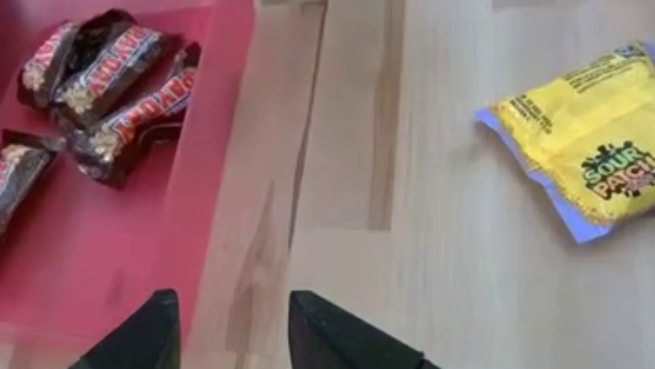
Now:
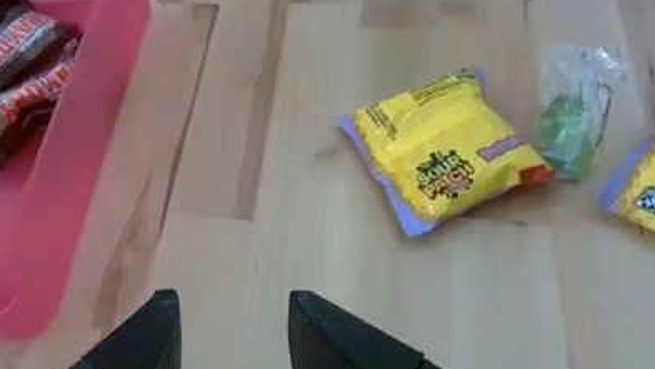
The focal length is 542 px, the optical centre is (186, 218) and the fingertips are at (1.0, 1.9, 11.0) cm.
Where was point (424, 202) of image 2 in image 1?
[594, 203]
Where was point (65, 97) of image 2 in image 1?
[190, 112]
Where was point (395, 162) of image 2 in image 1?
[554, 159]
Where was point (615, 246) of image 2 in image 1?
out of view
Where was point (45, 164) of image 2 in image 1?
[177, 180]
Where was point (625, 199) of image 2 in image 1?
out of view
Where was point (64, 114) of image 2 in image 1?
[190, 129]
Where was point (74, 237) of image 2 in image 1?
[201, 256]
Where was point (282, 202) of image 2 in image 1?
[421, 210]
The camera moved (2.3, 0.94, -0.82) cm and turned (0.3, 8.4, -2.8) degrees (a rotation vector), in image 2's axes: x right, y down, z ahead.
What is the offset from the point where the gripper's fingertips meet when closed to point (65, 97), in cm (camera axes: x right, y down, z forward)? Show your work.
Match in image 1: (190, 112)
Lens distortion: small
Corrected for the turn = (190, 112) rotated by (-0.3, -8.4, 2.8) degrees = (115, 112)
Disparity in x = 115 - 65 = 50 px
Pixels from centre = 115 - 186 = -71 px
Depth = (focal length * move right - pixels from centre * move ahead) / disparity = (542 * 2.3 - (-71) * (-0.82)) / 50 = (1246.6 - 58.22) / 50 = 1188.38 / 50 = 23.8 cm
Right of the camera = (x - centre x) * depth / focal length = (65 - 186) * 23.8 / 542 = -5.3 cm
Down from the camera = (y - centre y) * depth / focal length = (97 - 218) * 23.8 / 542 = -5.3 cm
From the fingertips = (right, down, depth) - fingertips = (-5.3, -5.3, 23.8) - (1.0, 1.9, 11.0) = (-6.3, -7.2, 12.8) cm
Between the fingers? no
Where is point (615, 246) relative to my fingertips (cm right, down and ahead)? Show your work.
Match in image 1: out of view, so can't triangulate
Estimated depth: about 22.7 cm
Right of the camera: about 18.3 cm
Down from the camera: about 1.2 cm
From the fingertips = (right, down, depth) - fingertips = (18.3, 1.2, 22.7) - (1.0, 1.9, 11.0) = (17.3, -0.7, 11.7) cm
Between the fingers? no
